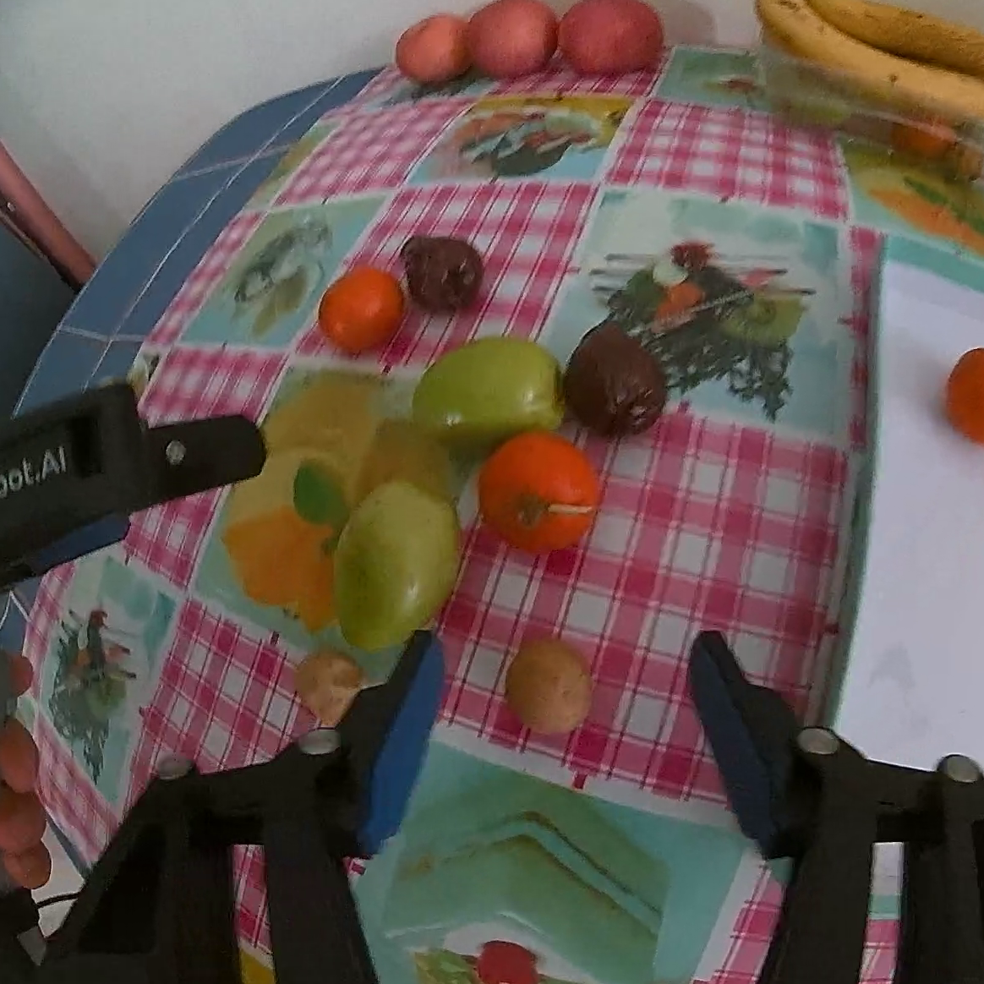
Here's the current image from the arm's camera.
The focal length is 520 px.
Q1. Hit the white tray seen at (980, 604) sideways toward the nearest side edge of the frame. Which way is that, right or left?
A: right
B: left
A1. A

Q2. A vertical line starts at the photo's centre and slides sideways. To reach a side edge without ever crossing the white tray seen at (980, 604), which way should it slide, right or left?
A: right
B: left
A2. B

